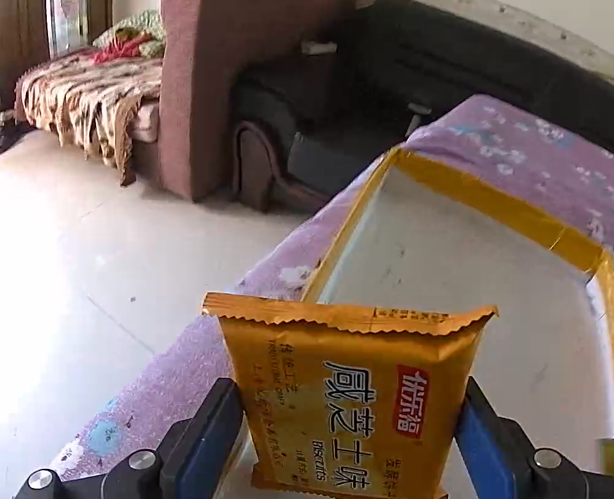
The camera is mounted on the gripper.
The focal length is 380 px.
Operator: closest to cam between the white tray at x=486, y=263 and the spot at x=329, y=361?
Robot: spot at x=329, y=361
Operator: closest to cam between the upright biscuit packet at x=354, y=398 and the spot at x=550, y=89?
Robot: upright biscuit packet at x=354, y=398
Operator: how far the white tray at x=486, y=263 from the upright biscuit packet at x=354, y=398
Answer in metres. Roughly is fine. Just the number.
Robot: 0.22
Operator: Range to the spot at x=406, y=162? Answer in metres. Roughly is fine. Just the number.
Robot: 0.30
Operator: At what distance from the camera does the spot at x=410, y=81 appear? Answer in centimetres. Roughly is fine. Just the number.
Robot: 142
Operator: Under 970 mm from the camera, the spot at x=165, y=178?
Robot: no
